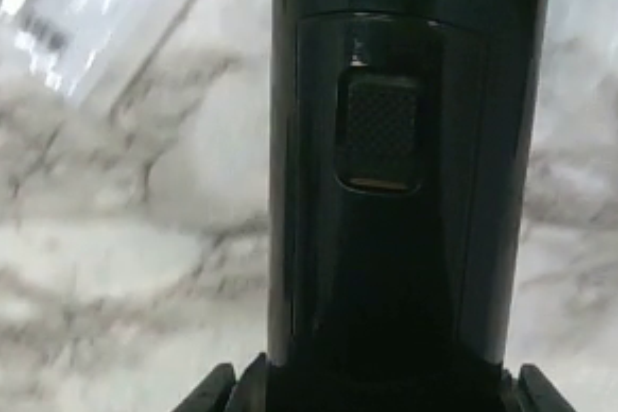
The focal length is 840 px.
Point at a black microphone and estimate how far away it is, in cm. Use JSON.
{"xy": [417, 185], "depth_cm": 10.7}
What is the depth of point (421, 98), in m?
0.104
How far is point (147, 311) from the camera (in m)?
0.259
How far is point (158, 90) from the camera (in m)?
0.242
